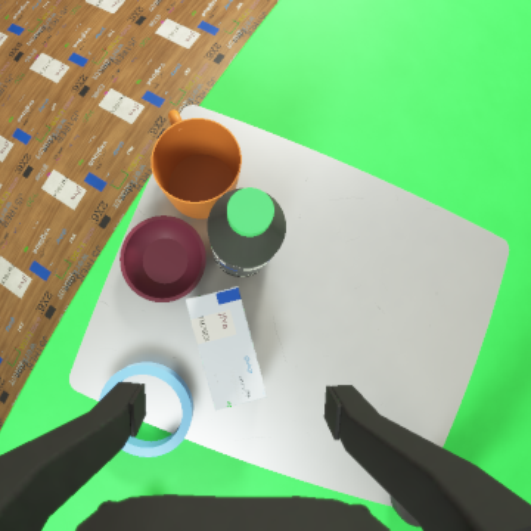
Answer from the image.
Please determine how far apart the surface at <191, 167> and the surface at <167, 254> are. 9.6 centimeters
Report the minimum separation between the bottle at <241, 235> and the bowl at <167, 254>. 0.7 centimeters
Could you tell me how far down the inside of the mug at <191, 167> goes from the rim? 8.6 centimeters
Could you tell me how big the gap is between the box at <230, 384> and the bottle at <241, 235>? 1.2 centimeters
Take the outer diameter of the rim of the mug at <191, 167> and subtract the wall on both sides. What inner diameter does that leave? 7.7 centimeters
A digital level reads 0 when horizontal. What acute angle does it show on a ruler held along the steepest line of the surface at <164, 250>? 0 deg
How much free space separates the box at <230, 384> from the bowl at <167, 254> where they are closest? 0.5 centimeters
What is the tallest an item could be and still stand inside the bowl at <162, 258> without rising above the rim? 2.0 centimeters
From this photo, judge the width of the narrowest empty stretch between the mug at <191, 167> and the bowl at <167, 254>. 0.8 centimeters
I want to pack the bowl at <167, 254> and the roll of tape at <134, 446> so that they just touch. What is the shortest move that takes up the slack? 6.3 centimeters
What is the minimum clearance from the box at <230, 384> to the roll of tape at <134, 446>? 2.5 centimeters
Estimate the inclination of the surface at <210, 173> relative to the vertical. 90 deg
